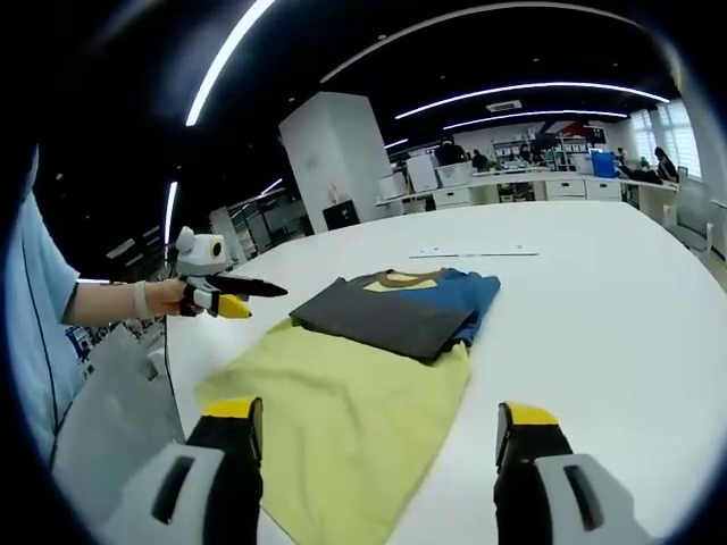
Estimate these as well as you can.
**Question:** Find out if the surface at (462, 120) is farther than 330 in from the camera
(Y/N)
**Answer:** N

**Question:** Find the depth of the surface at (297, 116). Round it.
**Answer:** 256 cm

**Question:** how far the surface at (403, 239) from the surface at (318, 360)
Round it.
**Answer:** 53 cm

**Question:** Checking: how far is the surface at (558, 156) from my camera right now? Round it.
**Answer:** 348 cm

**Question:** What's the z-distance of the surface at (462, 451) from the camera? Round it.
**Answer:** 14 cm

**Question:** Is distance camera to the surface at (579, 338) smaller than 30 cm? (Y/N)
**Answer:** Y

